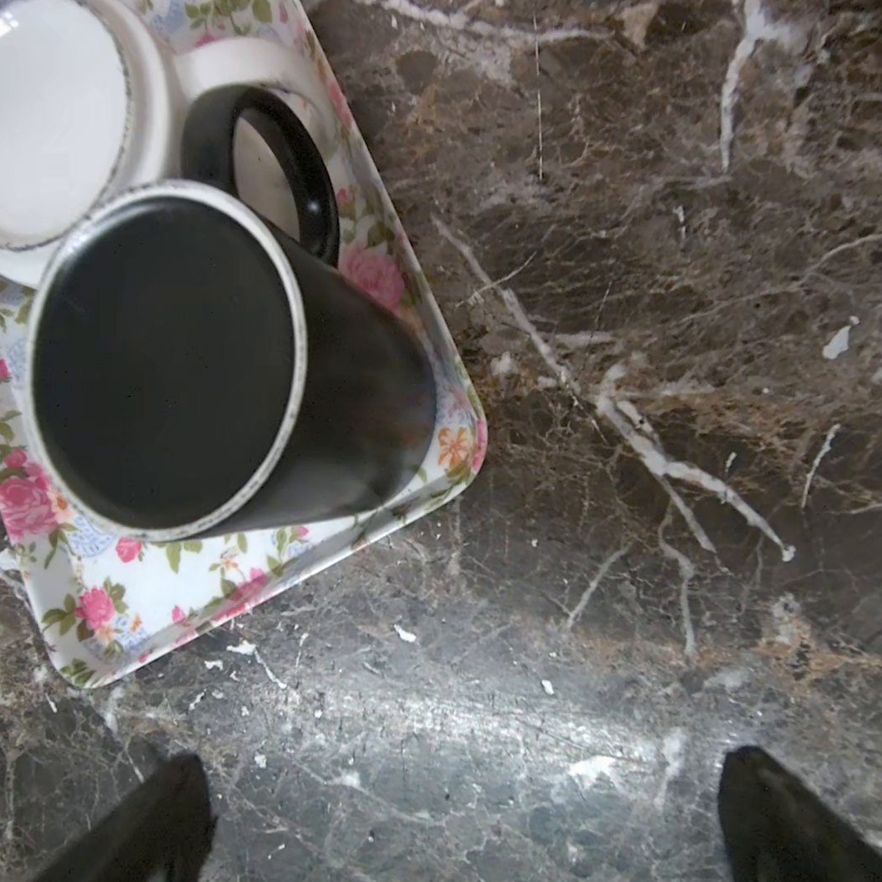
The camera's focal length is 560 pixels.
(1) Suppose someone rolled the black mug at [232, 394] directly at the white mug at [71, 92]. Would it head toward the right or left of the photo?
Solution: Left.
(2) Is 'go right' good advice for getting the gripper to the white mug at [71, 92], judging by the camera view?
Solution: No.
